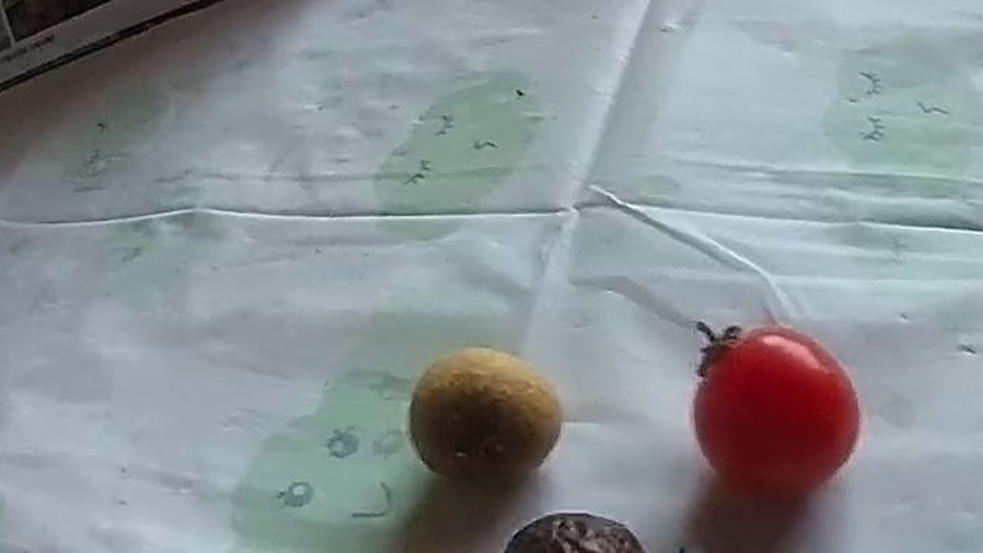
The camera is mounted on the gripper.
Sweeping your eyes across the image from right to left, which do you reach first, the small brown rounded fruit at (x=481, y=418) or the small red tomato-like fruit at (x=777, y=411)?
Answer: the small red tomato-like fruit
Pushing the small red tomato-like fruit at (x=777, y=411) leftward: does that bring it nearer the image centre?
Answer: yes
